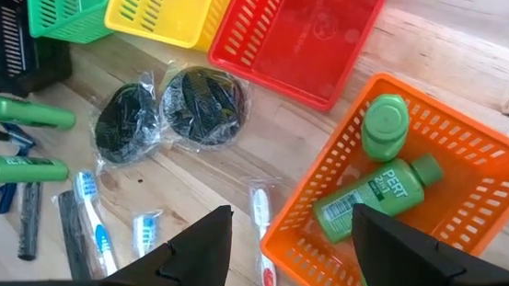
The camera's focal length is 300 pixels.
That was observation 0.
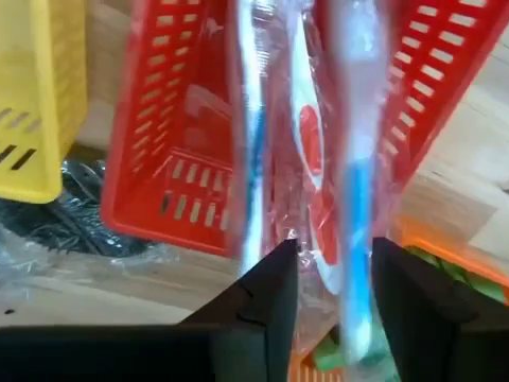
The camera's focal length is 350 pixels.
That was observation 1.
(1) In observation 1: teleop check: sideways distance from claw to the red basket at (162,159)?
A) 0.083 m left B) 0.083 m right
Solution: A
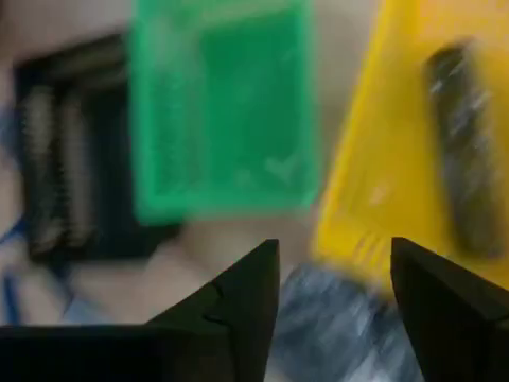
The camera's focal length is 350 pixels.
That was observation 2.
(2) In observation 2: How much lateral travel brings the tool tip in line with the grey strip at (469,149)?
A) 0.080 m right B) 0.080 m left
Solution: A
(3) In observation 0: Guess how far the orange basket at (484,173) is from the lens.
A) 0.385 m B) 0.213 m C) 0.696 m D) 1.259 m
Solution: B
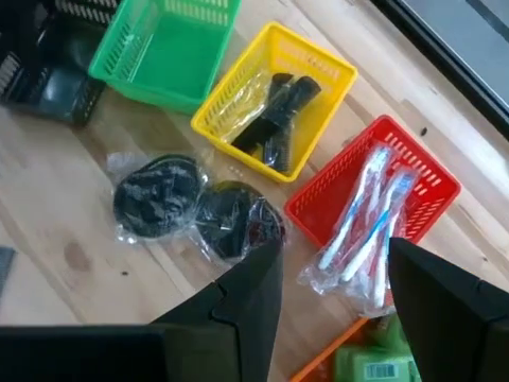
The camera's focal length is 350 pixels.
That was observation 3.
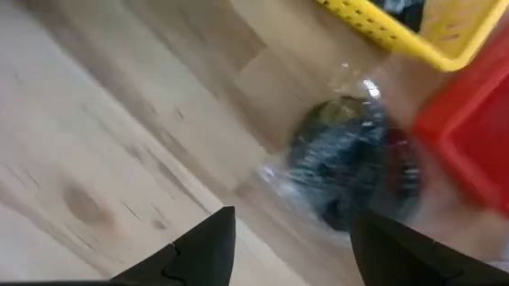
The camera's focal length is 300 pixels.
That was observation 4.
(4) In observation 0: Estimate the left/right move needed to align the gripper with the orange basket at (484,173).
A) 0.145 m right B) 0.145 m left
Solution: A
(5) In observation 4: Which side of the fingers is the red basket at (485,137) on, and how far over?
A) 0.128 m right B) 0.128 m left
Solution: A
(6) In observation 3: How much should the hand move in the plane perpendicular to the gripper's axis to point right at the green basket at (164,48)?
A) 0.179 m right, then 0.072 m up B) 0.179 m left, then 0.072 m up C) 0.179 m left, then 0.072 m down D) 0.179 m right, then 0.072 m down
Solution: B
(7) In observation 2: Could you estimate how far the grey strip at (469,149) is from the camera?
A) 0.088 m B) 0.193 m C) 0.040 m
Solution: B
